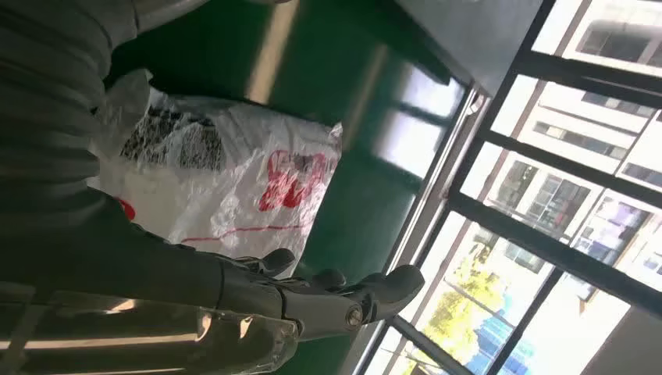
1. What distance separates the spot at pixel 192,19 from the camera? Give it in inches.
Roughly 9.8 in from the viewpoint.
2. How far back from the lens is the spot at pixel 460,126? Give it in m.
Looks like 0.756 m.
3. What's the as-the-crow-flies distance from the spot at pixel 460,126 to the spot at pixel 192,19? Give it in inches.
About 25.3 in, straight-line.
